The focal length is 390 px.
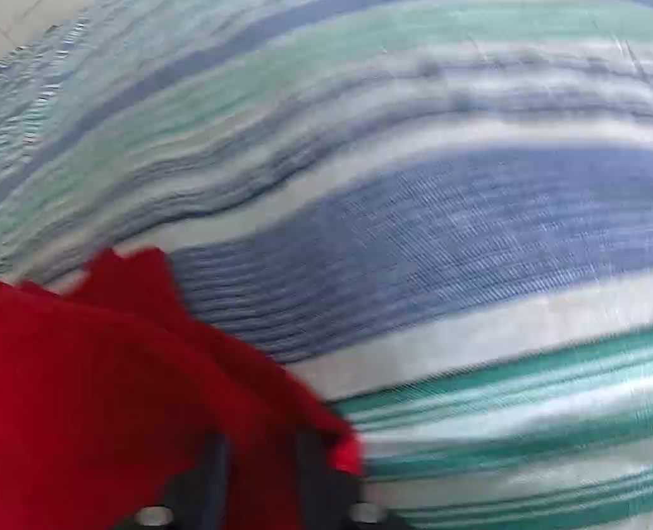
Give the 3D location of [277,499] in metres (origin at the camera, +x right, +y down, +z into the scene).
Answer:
(-0.011, 0.057, 0.083)

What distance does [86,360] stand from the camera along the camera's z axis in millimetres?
115

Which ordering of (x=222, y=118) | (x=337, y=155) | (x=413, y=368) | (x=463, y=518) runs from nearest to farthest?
(x=463, y=518) → (x=413, y=368) → (x=337, y=155) → (x=222, y=118)

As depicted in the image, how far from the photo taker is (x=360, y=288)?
0.109 metres

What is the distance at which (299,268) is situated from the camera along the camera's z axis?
0.388 ft

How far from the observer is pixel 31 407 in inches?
4.38

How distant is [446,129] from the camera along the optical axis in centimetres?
12.9

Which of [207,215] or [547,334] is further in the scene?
[207,215]

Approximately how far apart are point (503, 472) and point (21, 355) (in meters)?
0.172

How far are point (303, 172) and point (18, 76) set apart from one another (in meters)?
1.045

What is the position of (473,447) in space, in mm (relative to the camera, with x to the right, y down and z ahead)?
(36, 41, 80)

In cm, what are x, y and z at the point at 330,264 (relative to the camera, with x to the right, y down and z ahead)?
(0.1, 0.0, 11.5)

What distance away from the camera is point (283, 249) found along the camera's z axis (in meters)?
0.124

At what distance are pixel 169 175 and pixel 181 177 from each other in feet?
0.033

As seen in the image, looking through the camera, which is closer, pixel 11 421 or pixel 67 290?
pixel 11 421

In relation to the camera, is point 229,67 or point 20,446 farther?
point 229,67

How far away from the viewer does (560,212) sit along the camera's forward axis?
0.101 metres

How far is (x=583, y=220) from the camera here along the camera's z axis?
0.098 metres

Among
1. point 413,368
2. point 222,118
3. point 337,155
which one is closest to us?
point 413,368

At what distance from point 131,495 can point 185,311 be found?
6.3 cm

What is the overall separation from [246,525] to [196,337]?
5.8cm

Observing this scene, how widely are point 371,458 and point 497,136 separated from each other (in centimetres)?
10.9

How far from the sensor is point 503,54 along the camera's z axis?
14.3 centimetres
